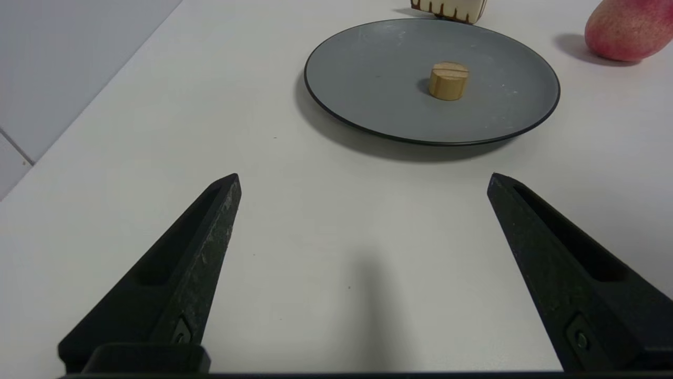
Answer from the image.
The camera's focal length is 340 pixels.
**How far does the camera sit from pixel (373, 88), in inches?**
The camera sees pixel (373, 88) at a depth of 12.5 inches.

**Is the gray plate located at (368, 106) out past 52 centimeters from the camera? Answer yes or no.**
No.

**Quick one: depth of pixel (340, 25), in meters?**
Along the camera's viewing axis, pixel (340, 25) is 0.429 meters out.

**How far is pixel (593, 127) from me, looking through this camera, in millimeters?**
From where the picture was taken, pixel (593, 127) is about 279 millimeters away.

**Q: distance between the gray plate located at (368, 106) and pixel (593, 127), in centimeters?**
The straight-line distance between the gray plate located at (368, 106) and pixel (593, 127) is 18.8 centimeters.

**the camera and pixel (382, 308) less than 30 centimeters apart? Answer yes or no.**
Yes.

